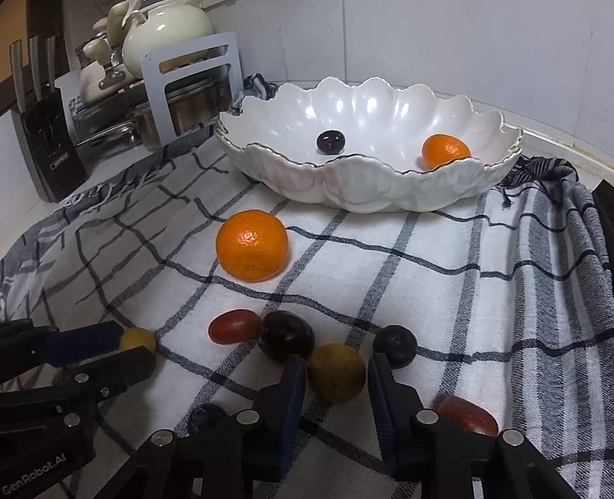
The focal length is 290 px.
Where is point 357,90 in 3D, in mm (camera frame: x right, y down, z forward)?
(61, -215, 345)

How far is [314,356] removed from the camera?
120mm

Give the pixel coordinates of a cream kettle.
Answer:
(166,34)

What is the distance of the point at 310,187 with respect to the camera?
0.183 meters

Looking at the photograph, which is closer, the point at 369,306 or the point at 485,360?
the point at 485,360

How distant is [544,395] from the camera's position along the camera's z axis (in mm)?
90

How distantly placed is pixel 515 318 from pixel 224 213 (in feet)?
0.764

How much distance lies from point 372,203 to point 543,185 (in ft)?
0.665

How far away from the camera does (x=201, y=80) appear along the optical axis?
40.1cm

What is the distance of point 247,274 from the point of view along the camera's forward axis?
17.1cm

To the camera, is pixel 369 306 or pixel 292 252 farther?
pixel 292 252

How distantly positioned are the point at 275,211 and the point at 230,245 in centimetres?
8.2

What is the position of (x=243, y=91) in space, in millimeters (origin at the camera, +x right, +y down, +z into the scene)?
(-110, -264, 429)

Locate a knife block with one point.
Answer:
(49, 148)

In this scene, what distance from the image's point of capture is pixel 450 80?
1.011ft

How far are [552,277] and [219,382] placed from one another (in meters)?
0.219

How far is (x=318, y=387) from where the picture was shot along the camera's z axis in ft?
0.377

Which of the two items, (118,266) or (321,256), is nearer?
(321,256)

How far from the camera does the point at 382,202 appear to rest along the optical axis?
178 mm
